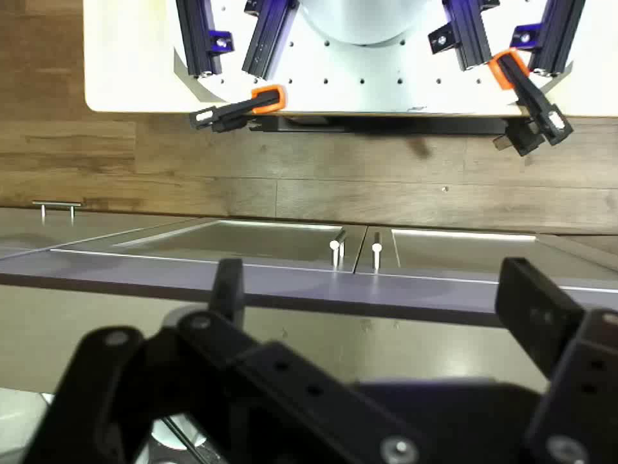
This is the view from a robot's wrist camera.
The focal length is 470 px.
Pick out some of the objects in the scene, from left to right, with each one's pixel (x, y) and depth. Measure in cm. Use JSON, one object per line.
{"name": "black aluminum profile", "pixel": [202, 44], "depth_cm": 45.2}
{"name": "black aluminum profile", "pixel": [273, 38], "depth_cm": 45.3}
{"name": "perforated metal plate", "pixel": [318, 72], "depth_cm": 45.7}
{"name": "black aluminum profile", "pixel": [465, 32], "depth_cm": 42.1}
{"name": "black aluminum profile", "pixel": [550, 41], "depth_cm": 41.2}

